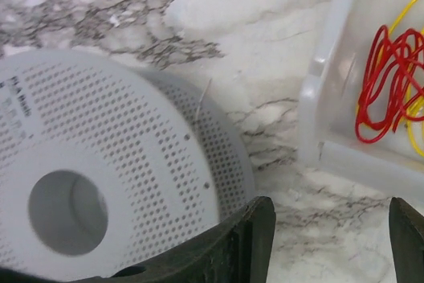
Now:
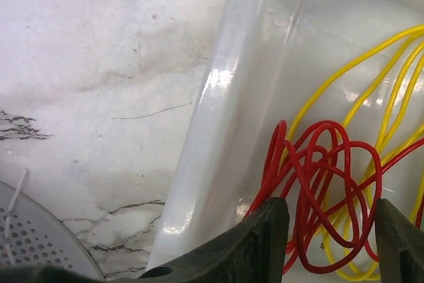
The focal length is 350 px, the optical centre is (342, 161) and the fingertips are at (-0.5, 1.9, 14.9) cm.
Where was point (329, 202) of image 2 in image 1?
[413, 87]
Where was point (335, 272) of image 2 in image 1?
[414, 149]
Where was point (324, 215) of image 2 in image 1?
[408, 99]
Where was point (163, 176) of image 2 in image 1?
[293, 81]
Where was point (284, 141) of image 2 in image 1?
[384, 40]
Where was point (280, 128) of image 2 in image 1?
[381, 31]
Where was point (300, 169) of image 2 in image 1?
[393, 62]
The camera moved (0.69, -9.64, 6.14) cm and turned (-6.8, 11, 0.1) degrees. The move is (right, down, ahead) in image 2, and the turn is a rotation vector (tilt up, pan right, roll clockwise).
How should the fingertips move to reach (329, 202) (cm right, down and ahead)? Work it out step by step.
In image 1: (413, 87)
Lens distortion: small
Without the rotation = (413, 87) rotated by (6.8, -11, -0.1) degrees = (346, 44)
Shift in y = 44 − 202 = -158 px
Pixels from centre = 44 − 161 = -117 px
Depth = (focal length × move down − pixels from centre × move ahead) / shift = (350 × (-9.64) − (-117) × 6.14) / (-158) = (-3374 − (-718.38)) / (-158) = -2655.62 / (-158) = 16.8 cm
Right of the camera = (x − centre x) × depth / focal length = (329 − 342) × 16.8 / 350 = -0.6 cm
Down from the camera = (y − centre y) × depth / focal length = (202 − 161) × 16.8 / 350 = 2.0 cm
Offset = (right, down, depth) − fingertips = (-0.6, 2.0, 16.8) − (-0.5, 1.9, 14.9) = (-0.1, 0.1, 1.9) cm
Between the fingers? maybe
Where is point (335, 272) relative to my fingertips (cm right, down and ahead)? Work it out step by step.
In image 1: (414, 149)
Lens distortion: small
Without the rotation = (414, 149) rotated by (6.8, -11, -0.1) degrees = (346, 108)
Shift in y = 108 − 272 = -164 px
Pixels from centre = 108 − 161 = -53 px
Depth = (focal length × move down − pixels from centre × move ahead) / shift = (350 × (-9.64) − (-53) × 6.14) / (-164) = (-3374 − (-325.42)) / (-164) = -3048.58 / (-164) = 18.6 cm
Right of the camera = (x − centre x) × depth / focal length = (335 − 342) × 18.6 / 350 = -0.4 cm
Down from the camera = (y − centre y) × depth / focal length = (272 − 161) × 18.6 / 350 = 5.9 cm
Offset = (right, down, depth) − fingertips = (-0.4, 5.9, 18.6) − (-0.5, 1.9, 14.9) = (0.1, 4.0, 3.7) cm
Between the fingers? no
